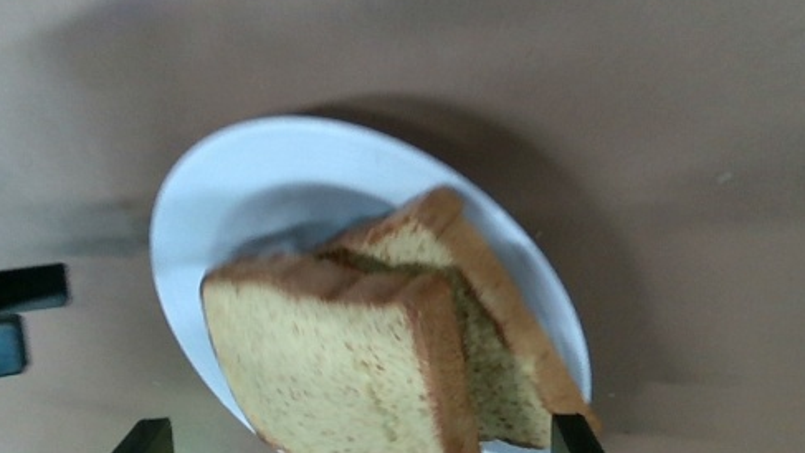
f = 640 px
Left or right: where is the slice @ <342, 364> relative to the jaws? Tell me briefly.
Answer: left
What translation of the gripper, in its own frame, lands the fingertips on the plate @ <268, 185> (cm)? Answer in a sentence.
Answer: You'd move 4.6 cm to the left, 5.0 cm up and 11.0 cm forward.
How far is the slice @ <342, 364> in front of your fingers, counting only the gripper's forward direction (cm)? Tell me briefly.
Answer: Looks like 6.9 cm.
